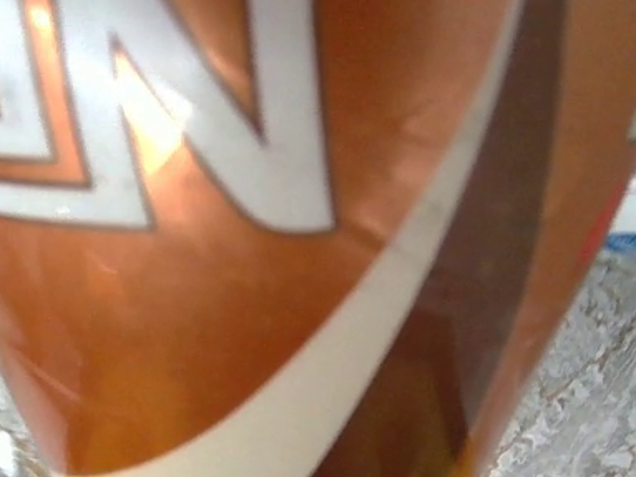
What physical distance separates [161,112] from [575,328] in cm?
27.1

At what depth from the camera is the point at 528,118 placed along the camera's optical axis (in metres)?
0.045

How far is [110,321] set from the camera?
0.144 feet

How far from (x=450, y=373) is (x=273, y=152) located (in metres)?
0.021

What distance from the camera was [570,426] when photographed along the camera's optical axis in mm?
269

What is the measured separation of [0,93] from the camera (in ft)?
0.136

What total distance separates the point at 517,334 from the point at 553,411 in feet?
0.795

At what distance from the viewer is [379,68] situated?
0.135ft

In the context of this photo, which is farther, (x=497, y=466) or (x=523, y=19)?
(x=497, y=466)

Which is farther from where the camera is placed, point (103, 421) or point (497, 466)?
point (497, 466)

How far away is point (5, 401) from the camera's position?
10.62 inches

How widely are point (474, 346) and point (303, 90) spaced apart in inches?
0.89

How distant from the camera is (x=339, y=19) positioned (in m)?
0.040

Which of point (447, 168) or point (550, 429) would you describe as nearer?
point (447, 168)

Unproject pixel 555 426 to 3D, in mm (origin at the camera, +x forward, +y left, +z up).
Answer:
(268, -96, -77)

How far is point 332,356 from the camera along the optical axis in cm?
4.5

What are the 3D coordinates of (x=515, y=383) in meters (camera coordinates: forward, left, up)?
(0.054, -0.016, -0.012)

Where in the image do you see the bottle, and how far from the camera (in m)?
(251, 231), 0.042 m
